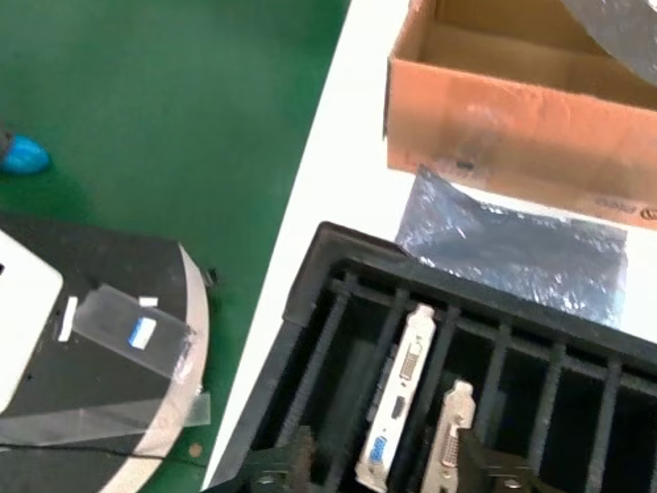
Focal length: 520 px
**Question:** Who's farther from the camera here, the spot at <416, 475> or the spot at <109, 67>?
**Answer:** The spot at <109, 67>.

**Question:** i need the depth for the spot at <446, 198>
[inches] Round it.
**Answer:** 21 inches.

**Question:** Estimate the true distance between the spot at <116, 148> and the spot at <446, 198>. [inches] Round it.
**Answer:** 49 inches.

**Question:** How much is the distance from the spot at <212, 251> to the spot at <109, 67> in inches? Round it.
**Answer:** 29 inches.

